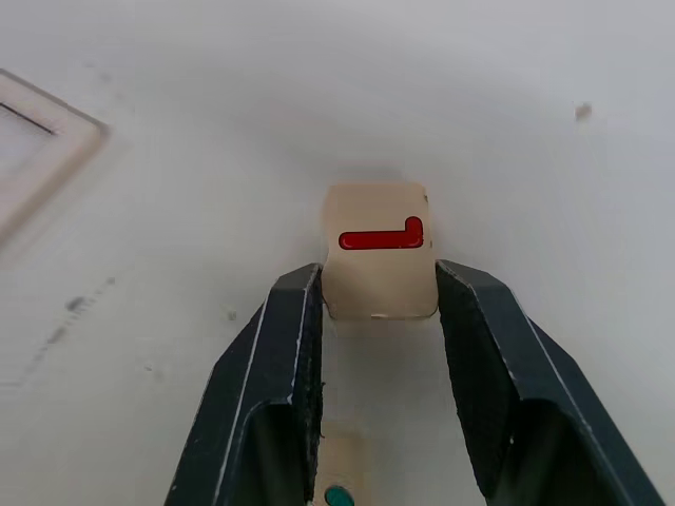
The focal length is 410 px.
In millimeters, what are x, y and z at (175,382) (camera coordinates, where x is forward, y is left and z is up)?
(99, 39, -31)

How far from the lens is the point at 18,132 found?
4.63 inches

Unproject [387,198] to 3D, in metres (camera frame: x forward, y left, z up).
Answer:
(0.105, -0.013, 0.014)

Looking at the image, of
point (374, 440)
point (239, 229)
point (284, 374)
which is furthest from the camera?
point (239, 229)

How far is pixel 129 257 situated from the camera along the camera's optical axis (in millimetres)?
109

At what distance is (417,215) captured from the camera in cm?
10.2

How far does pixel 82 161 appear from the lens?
0.384 ft

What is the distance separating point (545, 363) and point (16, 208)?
5.17 inches

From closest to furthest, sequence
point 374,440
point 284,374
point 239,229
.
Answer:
point 284,374
point 374,440
point 239,229

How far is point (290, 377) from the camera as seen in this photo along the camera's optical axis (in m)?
0.061

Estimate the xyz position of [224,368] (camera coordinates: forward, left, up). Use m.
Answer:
(0.064, 0.017, -0.018)

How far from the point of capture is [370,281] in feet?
0.322

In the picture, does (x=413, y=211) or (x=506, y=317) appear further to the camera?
(x=413, y=211)

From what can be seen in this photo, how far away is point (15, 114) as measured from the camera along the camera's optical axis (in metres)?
0.119

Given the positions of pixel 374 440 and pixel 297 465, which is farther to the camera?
pixel 374 440

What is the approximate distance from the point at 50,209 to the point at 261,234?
0.191 feet

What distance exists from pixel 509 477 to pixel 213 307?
7.5 centimetres

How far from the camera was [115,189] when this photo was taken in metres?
0.116

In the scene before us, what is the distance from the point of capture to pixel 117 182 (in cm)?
11.6

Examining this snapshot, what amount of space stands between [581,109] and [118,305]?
158 millimetres

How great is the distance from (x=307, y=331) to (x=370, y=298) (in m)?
0.030

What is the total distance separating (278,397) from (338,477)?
3.9 centimetres

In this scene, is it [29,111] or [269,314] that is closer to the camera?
[269,314]
